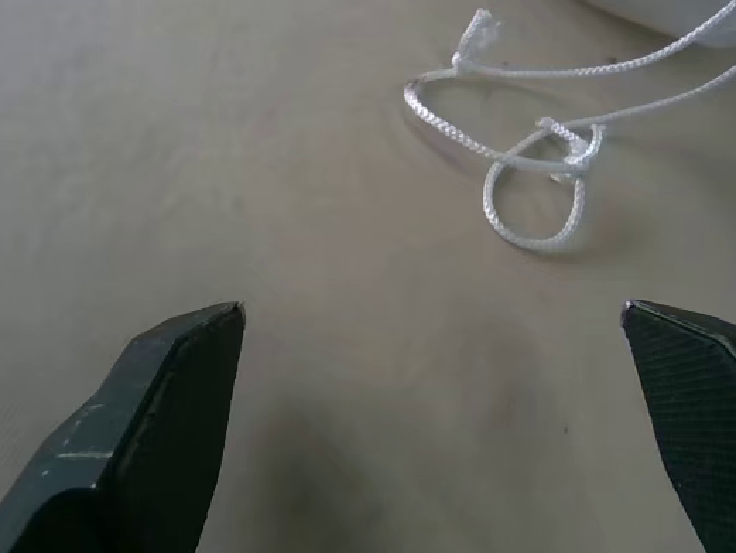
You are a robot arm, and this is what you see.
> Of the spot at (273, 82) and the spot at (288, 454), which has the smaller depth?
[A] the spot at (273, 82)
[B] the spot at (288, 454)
B
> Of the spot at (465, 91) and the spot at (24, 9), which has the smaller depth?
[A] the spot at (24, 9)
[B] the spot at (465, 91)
A
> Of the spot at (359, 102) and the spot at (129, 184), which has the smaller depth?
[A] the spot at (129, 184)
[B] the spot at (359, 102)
A
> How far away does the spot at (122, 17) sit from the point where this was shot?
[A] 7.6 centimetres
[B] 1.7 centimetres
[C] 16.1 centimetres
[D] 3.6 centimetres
C
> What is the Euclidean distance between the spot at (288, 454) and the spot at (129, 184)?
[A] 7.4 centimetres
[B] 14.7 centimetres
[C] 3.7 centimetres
A
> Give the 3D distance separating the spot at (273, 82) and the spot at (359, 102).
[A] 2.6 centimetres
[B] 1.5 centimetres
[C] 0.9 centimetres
A
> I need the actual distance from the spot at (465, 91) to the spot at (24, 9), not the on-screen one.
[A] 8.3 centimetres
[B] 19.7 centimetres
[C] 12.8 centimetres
C
